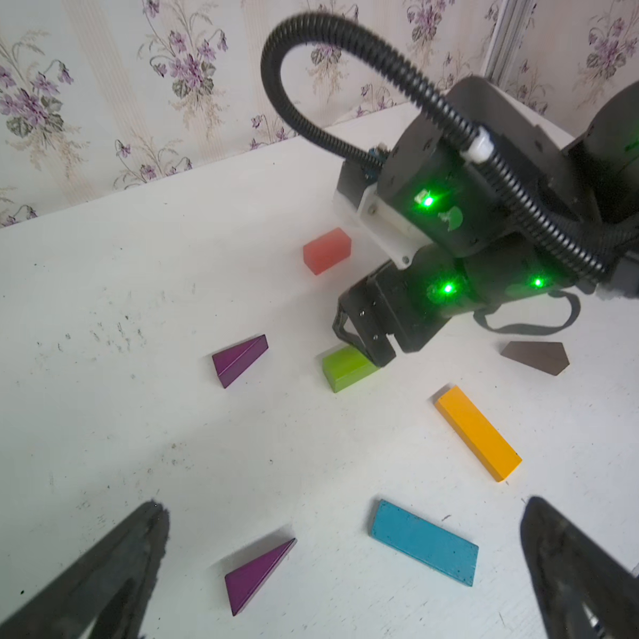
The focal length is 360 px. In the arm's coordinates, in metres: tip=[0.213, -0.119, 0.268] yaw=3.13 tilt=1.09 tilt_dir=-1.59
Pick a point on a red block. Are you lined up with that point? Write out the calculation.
Red block: pixel (327, 249)
Where the gripper would land if it went straight down: (336, 566)
Error right in the image: about -0.017 m
Error up in the image: about 0.320 m
Image right, in the arm's axes = (cos(yaw), sin(yaw)) = (cos(3.13), sin(3.13)) = (-1.000, 0.012)
Image up, in the arm's axes = (-sin(yaw), cos(yaw)) = (-0.012, -1.000)
Move = error right * image right + error up * image up = -0.017 * (-1.000, 0.012) + 0.320 * (-0.012, -1.000) = (0.013, -0.320) m
Target = tip + move = (0.213, -0.119) + (0.013, -0.320) = (0.226, -0.439) m
Distance to move = sqrt(0.013^2 + (-0.320)^2) = 0.320 m
Lined up (within 0.02 m)? 0.320 >= 0.02, so no
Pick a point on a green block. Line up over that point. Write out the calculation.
Green block: pixel (348, 367)
Where the gripper would land if it went straight down: (336, 566)
Error right in the image: about 0.010 m
Error up in the image: about 0.163 m
Image right, in the arm's axes = (cos(yaw), sin(yaw)) = (cos(3.13), sin(3.13)) = (-1.000, 0.012)
Image up, in the arm's axes = (-sin(yaw), cos(yaw)) = (-0.012, -1.000)
Move = error right * image right + error up * image up = 0.010 * (-1.000, 0.012) + 0.163 * (-0.012, -1.000) = (-0.012, -0.163) m
Target = tip + move = (0.213, -0.119) + (-0.012, -0.163) = (0.201, -0.282) m
Distance to move = sqrt((-0.012)^2 + (-0.163)^2) = 0.163 m
Lined up before moving (within 0.02 m)? 0.163 >= 0.02, so no
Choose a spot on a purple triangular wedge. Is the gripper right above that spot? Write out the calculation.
Purple triangular wedge: pixel (231, 360)
Where the gripper would land if it went straight down: (336, 566)
Error right in the image: about -0.112 m
Error up in the image: about 0.166 m
Image right, in the arm's axes = (cos(yaw), sin(yaw)) = (cos(3.13), sin(3.13)) = (-1.000, 0.012)
Image up, in the arm's axes = (-sin(yaw), cos(yaw)) = (-0.012, -1.000)
Move = error right * image right + error up * image up = -0.112 * (-1.000, 0.012) + 0.166 * (-0.012, -1.000) = (0.110, -0.167) m
Target = tip + move = (0.213, -0.119) + (0.110, -0.167) = (0.323, -0.286) m
Distance to move = sqrt(0.110^2 + (-0.167)^2) = 0.200 m
Lined up (within 0.02 m)? 0.200 >= 0.02, so no
